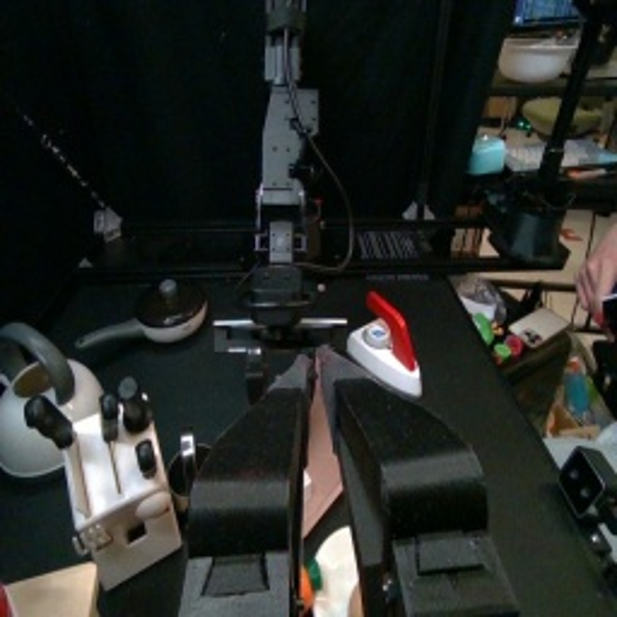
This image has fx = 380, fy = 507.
From where this photo was taken, how far away is point (459, 369)?

It's 0.558 metres away.

Which lies at a shorter distance from the camera: point (167, 550) or point (20, 369)?

Going with point (167, 550).

Estimate the camera's range to point (249, 30).

Roughly 0.739 metres.

Measure the straight-line distance from point (249, 30) to point (459, 369).

0.616 metres

dist point (420, 232) to point (20, 369)?

About 0.745 metres, straight-line.

Say whether point (377, 109) is located less than 1 metre from the camera that shot this. Answer yes or no.

yes

Looking at this photo, what's the depth of point (574, 555)?

The camera is 0.377 metres from point (574, 555).

